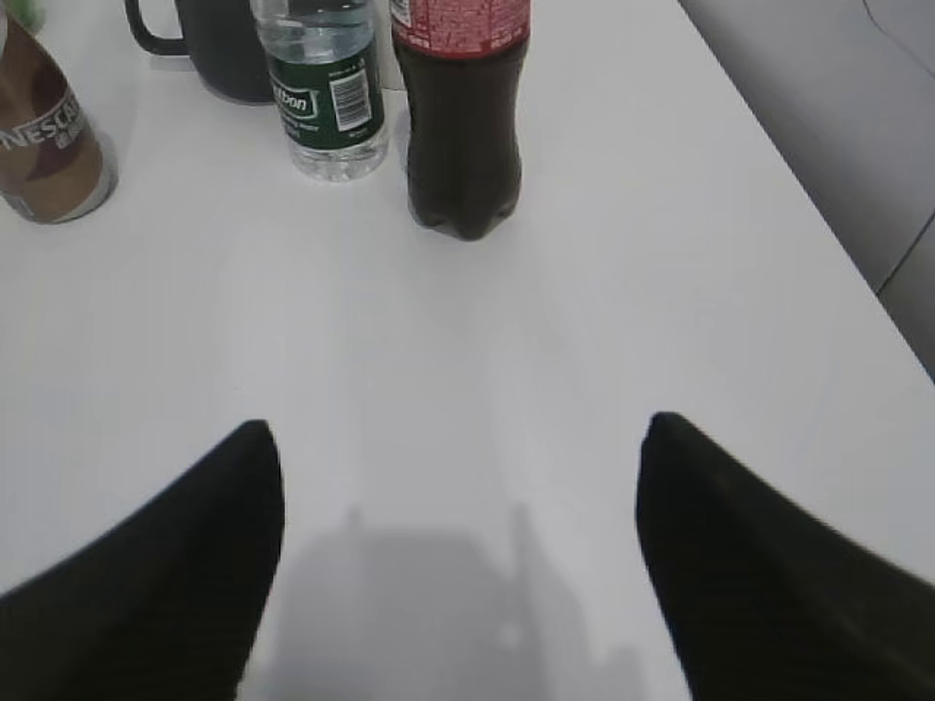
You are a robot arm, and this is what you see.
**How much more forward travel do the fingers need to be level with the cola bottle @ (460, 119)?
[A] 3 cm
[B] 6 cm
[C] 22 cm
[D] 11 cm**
C

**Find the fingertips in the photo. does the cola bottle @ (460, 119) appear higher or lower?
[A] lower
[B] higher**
B

